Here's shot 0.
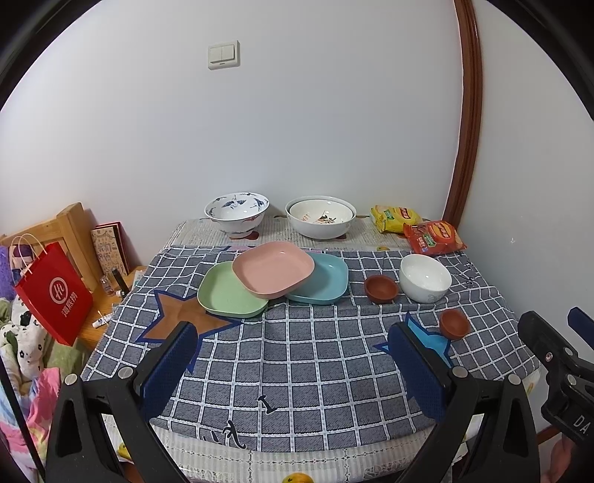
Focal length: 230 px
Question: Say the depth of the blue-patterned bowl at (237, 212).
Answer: Its depth is about 67.6 cm.

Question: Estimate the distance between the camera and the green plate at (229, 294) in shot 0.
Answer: About 43.9 cm.

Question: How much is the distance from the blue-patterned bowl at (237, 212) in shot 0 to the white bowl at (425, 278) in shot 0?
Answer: I'd say 55.3 cm.

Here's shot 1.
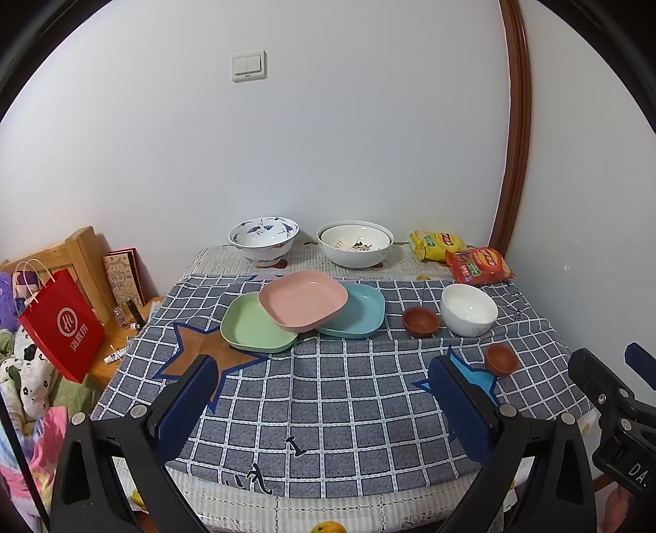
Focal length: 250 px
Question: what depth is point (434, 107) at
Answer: 52.0 cm, roughly.

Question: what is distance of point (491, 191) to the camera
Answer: I'd estimate 66.2 cm.

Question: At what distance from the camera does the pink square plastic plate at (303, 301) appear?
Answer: The depth is 46.8 cm.

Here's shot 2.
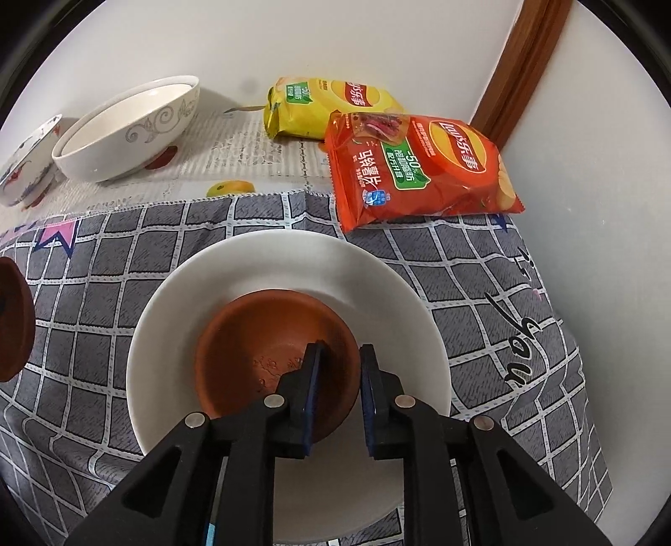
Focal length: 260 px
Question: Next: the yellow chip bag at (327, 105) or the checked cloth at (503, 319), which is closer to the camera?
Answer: The checked cloth is nearer.

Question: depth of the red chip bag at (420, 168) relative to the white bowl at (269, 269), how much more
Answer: Just about 5.9 cm.

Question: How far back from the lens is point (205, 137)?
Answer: The depth is 23.5 cm.

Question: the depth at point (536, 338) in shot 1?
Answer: Point (536, 338) in shot 1 sits about 39.5 cm away.

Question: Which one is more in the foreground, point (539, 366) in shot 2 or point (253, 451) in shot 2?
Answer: Looks like point (253, 451) in shot 2.

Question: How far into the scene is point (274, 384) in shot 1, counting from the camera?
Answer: 34.9 cm from the camera.

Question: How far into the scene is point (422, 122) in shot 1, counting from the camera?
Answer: It's roughly 55.0 cm from the lens.

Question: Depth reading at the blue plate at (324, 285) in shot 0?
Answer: 46.7 cm.

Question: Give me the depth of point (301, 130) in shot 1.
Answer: Maybe 56.2 cm.

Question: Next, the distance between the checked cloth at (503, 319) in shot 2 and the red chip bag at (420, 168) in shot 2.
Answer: About 13.3 cm, straight-line.

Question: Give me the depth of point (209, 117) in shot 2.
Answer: The depth is 26.1 cm.

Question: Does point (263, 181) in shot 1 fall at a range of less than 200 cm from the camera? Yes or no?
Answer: Yes

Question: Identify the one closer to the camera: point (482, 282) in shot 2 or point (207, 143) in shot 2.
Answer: That would be point (482, 282) in shot 2.

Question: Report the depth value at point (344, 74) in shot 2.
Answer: 28.0 cm or so.

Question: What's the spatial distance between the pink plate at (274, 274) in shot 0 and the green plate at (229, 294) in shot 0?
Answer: About 9.7 cm, straight-line.

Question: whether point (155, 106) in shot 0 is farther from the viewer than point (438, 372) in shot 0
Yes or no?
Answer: Yes

